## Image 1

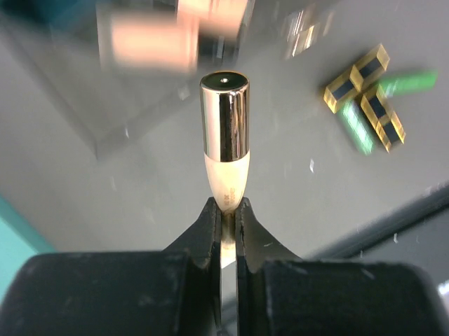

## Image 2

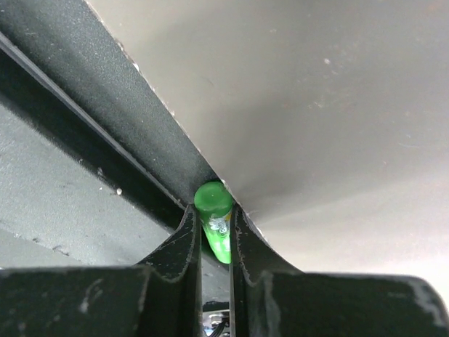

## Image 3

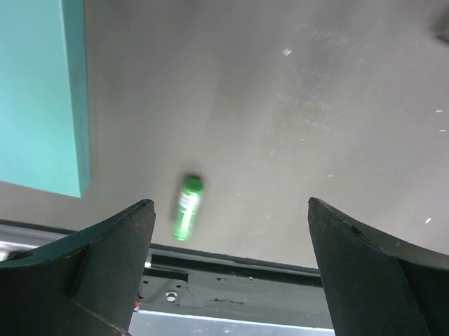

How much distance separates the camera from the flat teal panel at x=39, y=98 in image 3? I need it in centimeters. 16.2
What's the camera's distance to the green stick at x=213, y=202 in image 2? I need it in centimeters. 12.8
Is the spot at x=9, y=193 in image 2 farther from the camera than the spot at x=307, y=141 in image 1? nope
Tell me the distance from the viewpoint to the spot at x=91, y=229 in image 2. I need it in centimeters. 13.9
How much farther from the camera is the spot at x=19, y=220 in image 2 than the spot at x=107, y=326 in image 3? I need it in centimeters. 3.2
